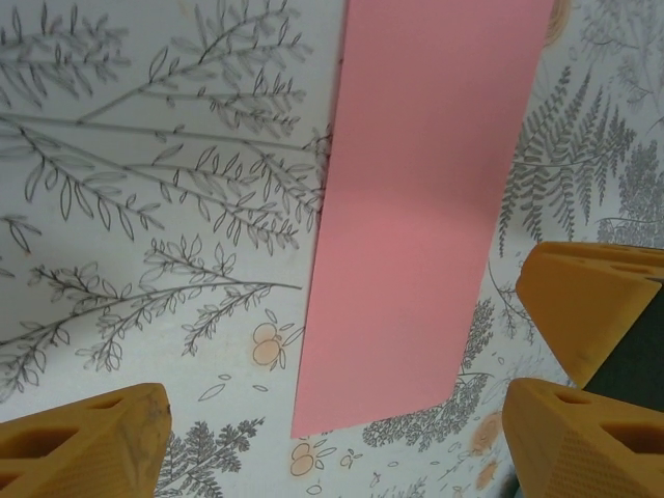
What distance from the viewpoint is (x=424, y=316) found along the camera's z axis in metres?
0.19

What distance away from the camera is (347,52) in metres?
0.13

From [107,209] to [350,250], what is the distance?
82 mm

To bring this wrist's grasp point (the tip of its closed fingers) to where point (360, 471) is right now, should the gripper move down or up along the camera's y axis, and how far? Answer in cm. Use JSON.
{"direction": "down", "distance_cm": 7.1}

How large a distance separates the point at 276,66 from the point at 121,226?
0.207 ft

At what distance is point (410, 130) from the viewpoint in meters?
0.15

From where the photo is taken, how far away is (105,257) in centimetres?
10.7

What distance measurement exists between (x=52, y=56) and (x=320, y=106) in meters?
0.07

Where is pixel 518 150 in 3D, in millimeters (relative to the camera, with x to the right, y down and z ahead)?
(92, -48, 197)

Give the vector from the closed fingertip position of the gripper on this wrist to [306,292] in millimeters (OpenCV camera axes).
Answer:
(-9, -19, 54)

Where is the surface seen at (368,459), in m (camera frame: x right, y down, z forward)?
(0.020, 0.100, 0.193)

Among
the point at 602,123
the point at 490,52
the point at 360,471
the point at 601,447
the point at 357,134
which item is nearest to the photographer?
the point at 601,447

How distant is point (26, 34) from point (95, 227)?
4.4cm

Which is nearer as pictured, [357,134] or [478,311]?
[357,134]

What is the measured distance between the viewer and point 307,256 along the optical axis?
14.4 cm

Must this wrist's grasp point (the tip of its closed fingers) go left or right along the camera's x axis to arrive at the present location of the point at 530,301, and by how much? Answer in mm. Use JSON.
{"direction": "right", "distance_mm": 65}

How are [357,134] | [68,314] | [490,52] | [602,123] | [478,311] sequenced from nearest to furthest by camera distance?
[68,314] < [357,134] < [490,52] < [478,311] < [602,123]

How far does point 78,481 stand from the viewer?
0.207ft

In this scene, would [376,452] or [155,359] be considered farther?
[376,452]

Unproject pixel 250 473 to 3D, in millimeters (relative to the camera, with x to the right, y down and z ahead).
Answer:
(-29, 86, 155)

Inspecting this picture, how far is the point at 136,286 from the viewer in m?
0.11

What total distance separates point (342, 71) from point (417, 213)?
65mm

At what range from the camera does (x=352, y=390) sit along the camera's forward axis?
174 mm

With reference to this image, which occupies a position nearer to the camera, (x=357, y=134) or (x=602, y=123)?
(x=357, y=134)

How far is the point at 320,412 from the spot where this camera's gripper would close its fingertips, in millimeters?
80

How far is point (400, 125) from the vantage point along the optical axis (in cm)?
15.2

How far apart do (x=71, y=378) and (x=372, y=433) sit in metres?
0.13
